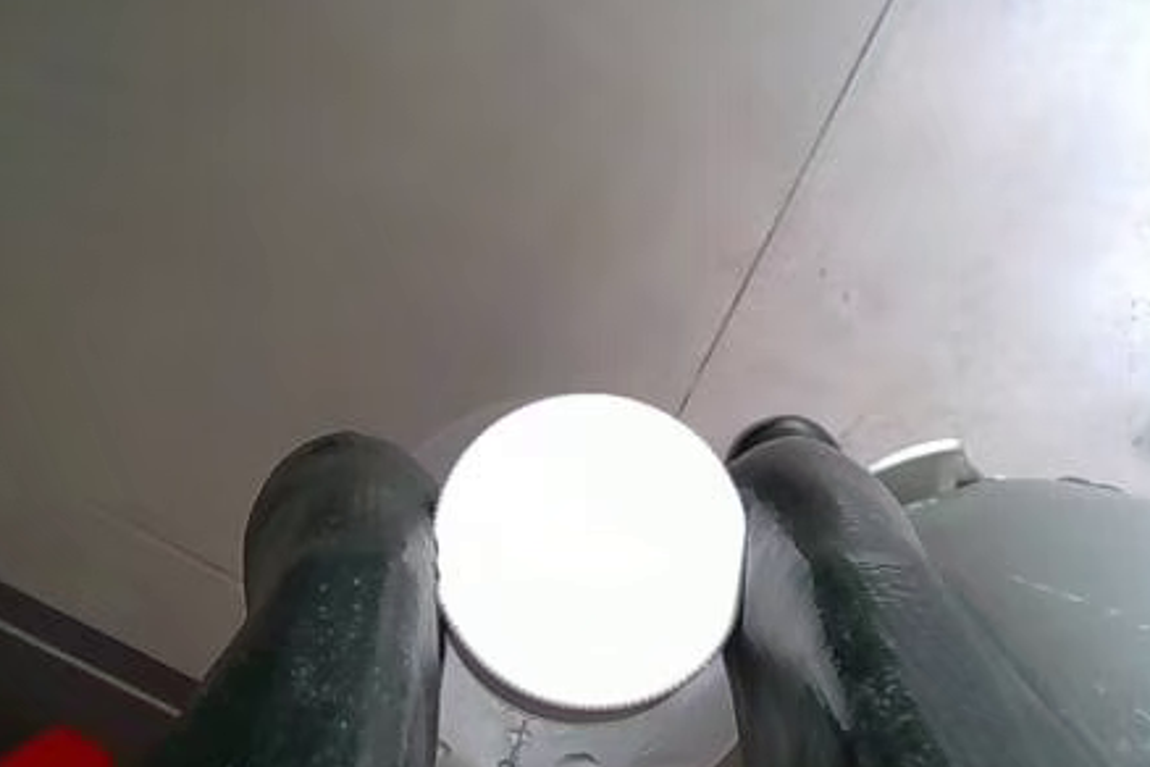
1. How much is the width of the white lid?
0.026 m
